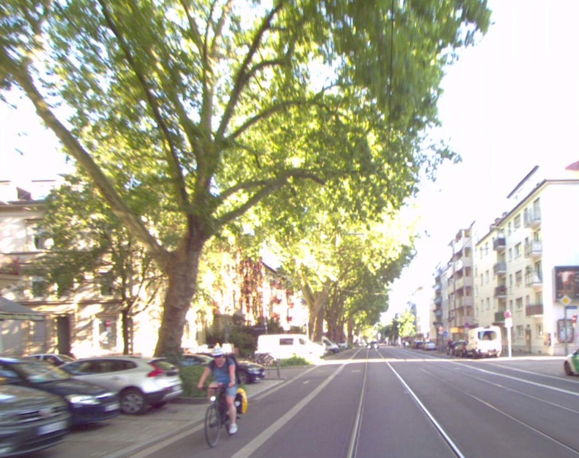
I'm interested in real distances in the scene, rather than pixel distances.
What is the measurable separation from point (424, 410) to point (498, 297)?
1709 inches

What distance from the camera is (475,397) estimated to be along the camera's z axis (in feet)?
40.2

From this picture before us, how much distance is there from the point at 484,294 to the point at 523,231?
1633 centimetres

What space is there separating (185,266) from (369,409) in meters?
8.01

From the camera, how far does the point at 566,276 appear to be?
35.2m

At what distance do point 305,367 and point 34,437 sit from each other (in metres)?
26.0

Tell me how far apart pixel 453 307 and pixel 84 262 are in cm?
5714

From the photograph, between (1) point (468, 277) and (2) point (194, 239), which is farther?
(1) point (468, 277)

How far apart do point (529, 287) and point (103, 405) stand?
132 feet

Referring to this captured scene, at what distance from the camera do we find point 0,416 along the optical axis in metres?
6.76

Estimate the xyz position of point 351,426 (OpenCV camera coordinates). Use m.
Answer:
(1.23, 3.84, 8.76)

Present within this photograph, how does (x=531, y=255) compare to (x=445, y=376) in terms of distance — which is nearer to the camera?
(x=445, y=376)

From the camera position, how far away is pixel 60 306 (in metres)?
38.7

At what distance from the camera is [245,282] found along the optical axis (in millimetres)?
68677

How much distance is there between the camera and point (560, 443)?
6280 mm

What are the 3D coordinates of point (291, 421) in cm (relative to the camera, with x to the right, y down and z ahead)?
(7, 423, 1013)

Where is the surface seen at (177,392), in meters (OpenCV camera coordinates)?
(-2.86, 4.28, 12.55)

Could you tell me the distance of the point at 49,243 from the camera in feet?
131

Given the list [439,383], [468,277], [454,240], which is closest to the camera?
[439,383]

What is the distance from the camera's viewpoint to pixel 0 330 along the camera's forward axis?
79.4 ft

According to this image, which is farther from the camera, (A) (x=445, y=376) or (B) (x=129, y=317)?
(B) (x=129, y=317)

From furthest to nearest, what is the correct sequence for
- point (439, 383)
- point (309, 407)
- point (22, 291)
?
point (22, 291), point (439, 383), point (309, 407)

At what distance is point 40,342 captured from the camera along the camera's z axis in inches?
1516
